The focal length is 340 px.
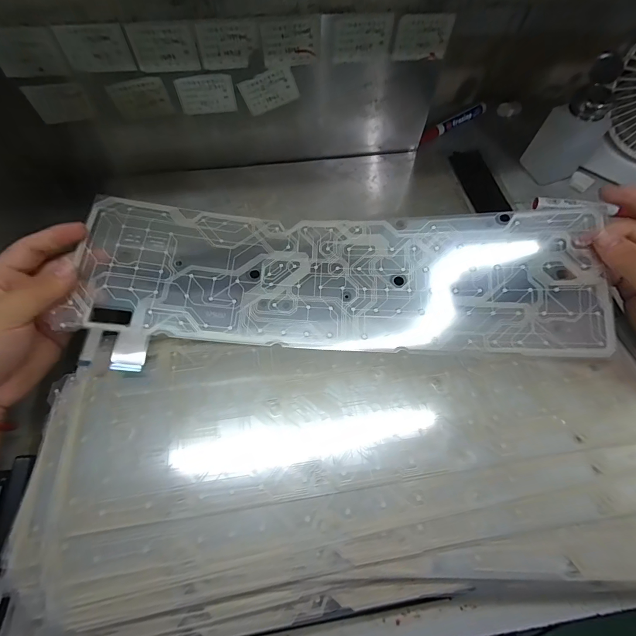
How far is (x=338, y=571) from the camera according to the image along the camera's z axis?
0.21 metres

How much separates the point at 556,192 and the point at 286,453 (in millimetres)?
494

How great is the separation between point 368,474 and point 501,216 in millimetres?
234

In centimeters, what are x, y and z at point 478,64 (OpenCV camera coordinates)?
(25.3, -39.8, 53.0)

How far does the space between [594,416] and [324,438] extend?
0.653 ft

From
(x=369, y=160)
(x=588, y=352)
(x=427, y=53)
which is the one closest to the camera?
(x=588, y=352)

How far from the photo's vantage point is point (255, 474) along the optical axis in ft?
0.73

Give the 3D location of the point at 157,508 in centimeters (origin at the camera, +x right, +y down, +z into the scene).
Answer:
(-10.1, 12.0, 21.3)

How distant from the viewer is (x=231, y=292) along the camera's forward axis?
28.5cm

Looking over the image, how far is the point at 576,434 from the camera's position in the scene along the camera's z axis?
0.24 metres

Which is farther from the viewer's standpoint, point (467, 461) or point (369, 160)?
point (369, 160)

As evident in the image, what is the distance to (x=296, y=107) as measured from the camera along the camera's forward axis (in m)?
0.40

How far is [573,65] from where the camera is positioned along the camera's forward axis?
0.55 m

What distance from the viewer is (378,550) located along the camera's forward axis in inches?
8.31

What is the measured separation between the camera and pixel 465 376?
0.864 ft

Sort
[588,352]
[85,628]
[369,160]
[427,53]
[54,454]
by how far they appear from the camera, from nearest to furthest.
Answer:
[85,628], [54,454], [588,352], [427,53], [369,160]

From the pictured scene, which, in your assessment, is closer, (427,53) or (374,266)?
(374,266)

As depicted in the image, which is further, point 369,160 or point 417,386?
point 369,160

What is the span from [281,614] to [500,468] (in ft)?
0.56

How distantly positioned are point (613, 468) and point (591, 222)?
0.18 m

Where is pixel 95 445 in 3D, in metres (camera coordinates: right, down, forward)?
(-0.153, 0.088, 0.232)

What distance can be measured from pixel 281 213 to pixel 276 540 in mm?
335

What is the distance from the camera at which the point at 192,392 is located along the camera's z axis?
0.25m
